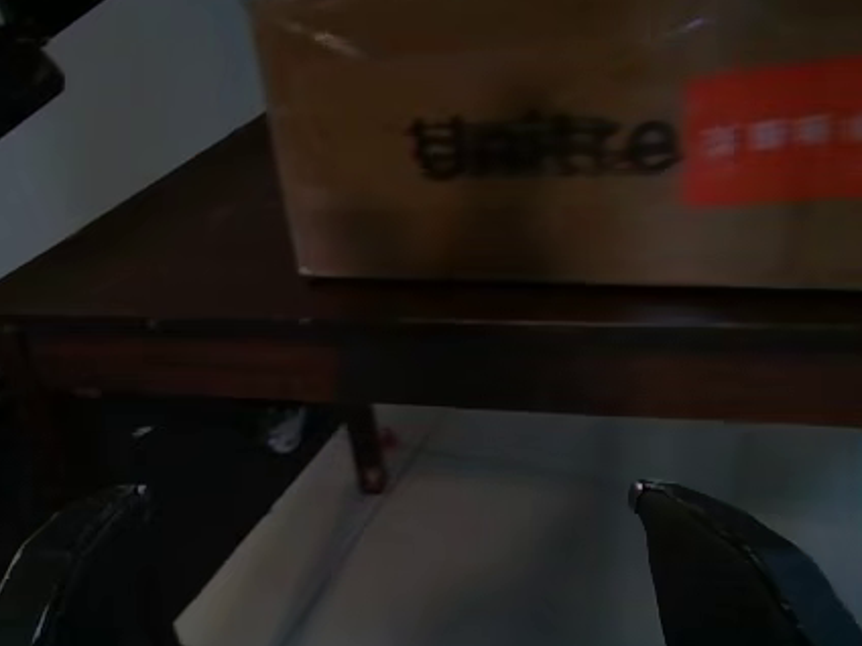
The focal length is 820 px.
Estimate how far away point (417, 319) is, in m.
0.44
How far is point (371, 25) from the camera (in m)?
0.39
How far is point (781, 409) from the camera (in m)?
0.40
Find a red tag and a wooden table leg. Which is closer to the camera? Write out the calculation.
Red tag: at (779, 135), depth ≈ 35.6 cm
Wooden table leg: at (362, 431), depth ≈ 118.9 cm
Compare the depths: 35.6 < 118.9
Closer to the camera: red tag
